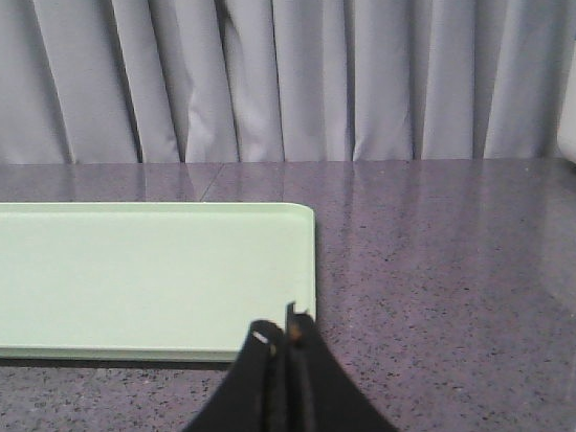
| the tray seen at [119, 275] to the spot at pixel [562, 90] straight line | 633 millimeters. |
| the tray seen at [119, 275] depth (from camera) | 402 millimeters. |
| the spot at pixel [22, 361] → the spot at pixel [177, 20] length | 548 millimeters. |
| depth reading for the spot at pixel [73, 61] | 723 millimeters. |
